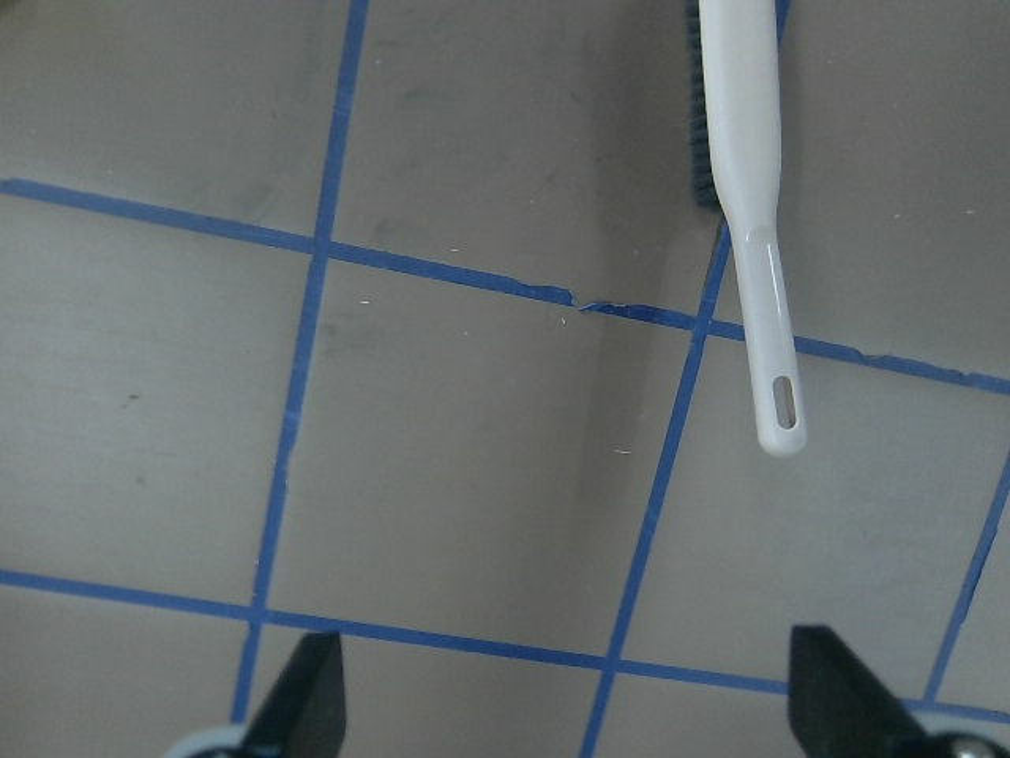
true width of the handle at 780,417: 0.9 in
the handle at 780,417 longest visible dimension: 4.9 in
measured depth of the handle at 780,417: 15.9 in
